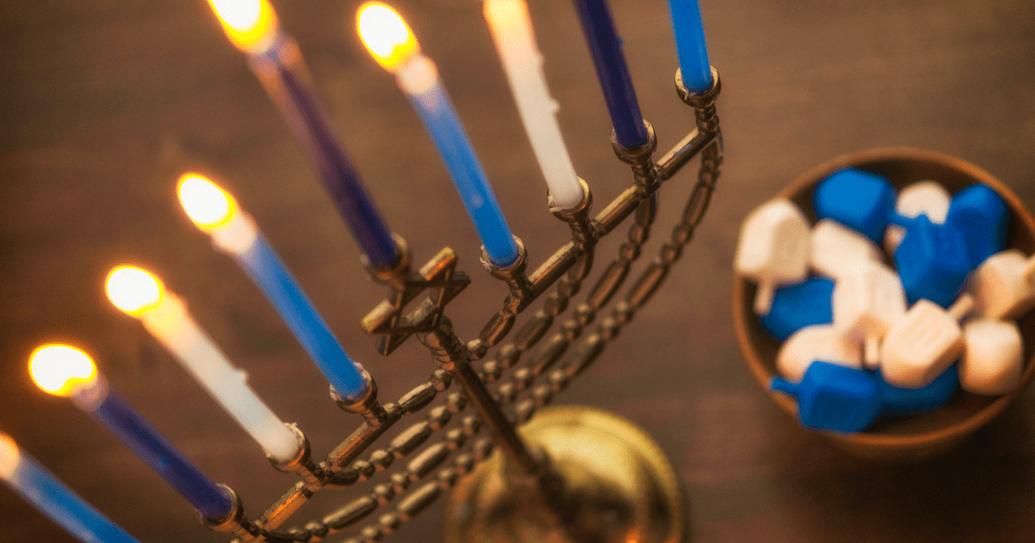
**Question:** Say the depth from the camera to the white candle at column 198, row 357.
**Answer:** 355mm

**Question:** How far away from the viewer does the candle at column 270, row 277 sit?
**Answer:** 345mm

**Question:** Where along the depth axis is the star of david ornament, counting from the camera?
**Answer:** 395mm

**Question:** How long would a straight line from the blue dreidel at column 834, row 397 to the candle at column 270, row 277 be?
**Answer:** 282mm

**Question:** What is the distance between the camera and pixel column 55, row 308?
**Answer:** 745mm

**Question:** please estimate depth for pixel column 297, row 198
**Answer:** 743mm

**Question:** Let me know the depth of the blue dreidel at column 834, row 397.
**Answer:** 521mm

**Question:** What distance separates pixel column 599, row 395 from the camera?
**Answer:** 666mm

